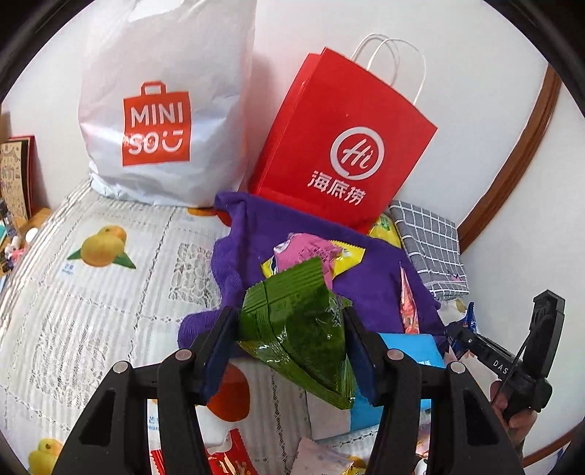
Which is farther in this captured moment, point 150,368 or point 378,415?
point 378,415

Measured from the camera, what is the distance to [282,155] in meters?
0.285

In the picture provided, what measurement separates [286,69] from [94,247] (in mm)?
368

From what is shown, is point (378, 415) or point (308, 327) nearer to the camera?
point (308, 327)

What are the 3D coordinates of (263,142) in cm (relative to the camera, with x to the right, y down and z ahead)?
(-4.3, -19.6, 35.9)

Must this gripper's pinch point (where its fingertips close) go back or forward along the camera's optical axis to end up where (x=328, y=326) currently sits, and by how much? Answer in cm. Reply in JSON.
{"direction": "back", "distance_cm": 4.3}

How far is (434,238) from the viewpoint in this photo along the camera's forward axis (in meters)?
0.500

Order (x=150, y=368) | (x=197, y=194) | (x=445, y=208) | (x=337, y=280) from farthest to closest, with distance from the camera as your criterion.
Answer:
(x=445, y=208) > (x=337, y=280) > (x=197, y=194) > (x=150, y=368)

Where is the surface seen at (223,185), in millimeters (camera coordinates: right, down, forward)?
(-88, -94, 288)

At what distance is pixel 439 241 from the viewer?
51.0cm

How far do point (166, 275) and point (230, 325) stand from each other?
14.3 centimetres

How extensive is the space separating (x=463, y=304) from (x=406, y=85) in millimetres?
562

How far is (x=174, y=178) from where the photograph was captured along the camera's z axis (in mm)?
239

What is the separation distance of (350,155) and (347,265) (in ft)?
0.543

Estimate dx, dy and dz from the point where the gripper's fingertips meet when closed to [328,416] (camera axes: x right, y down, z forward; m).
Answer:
(0.031, 0.091, 0.008)

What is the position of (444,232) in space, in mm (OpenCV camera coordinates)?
(447, -62, 530)

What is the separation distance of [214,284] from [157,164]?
157mm

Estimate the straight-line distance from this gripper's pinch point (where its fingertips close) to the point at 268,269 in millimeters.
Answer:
133

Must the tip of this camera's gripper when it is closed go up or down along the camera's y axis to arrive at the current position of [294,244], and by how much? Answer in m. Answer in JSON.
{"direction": "up", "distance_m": 0.044}

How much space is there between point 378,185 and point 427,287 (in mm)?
216

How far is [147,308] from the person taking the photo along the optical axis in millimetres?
169

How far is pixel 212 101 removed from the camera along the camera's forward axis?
7.32 inches

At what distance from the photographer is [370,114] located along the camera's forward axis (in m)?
0.248

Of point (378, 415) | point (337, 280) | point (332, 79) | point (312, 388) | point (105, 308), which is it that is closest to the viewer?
point (312, 388)

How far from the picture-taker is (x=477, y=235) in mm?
564

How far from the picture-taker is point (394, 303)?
0.330 m
